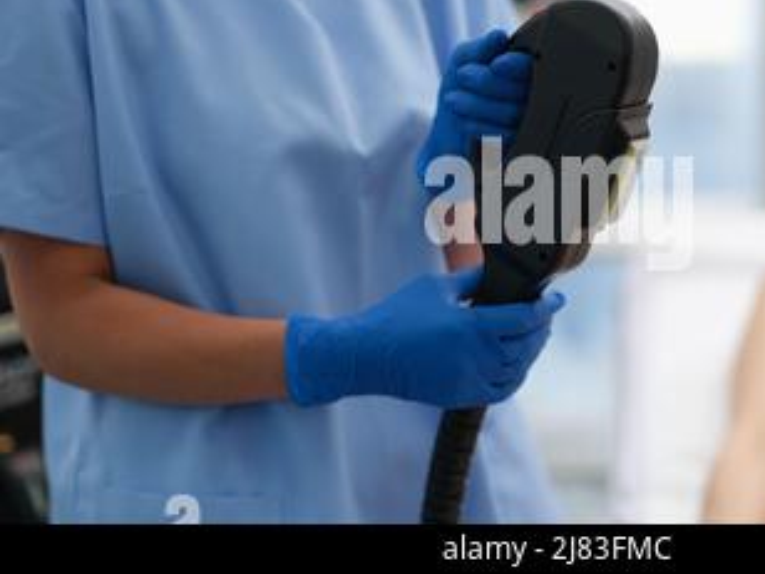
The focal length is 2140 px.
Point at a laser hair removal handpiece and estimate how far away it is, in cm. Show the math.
Pixel: (552, 132)
Edge pixels: (438, 520), (617, 3)
Size in the image = √((617 − 438)² + (520 − 3)²) = 547 px
Physical size ≈ 32.8 cm
Depth = focal length × physical size ÷ size in the image = 2140 × 32.8 ÷ 547 = 128.3 cm
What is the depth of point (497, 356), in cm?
136.4
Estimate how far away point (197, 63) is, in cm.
142.8
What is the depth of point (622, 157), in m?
1.279
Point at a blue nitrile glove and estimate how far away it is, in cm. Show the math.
Pixel: (420, 349)
Edge pixels: (286, 364), (550, 331)
Size in the image = √((550 − 286)² + (364 − 331)²) = 266 px
Physical size ≈ 17.1 cm
Depth = focal length × physical size ÷ size in the image = 2140 × 17.1 ÷ 266 = 137.6 cm
